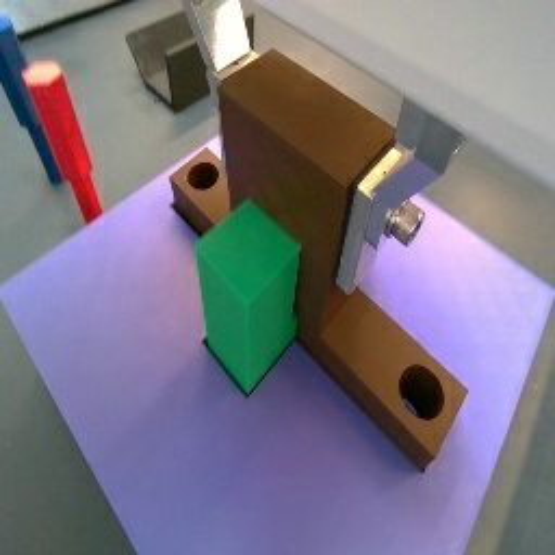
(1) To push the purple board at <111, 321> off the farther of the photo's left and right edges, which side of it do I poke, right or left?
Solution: left
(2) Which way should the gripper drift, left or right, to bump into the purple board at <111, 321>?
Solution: left
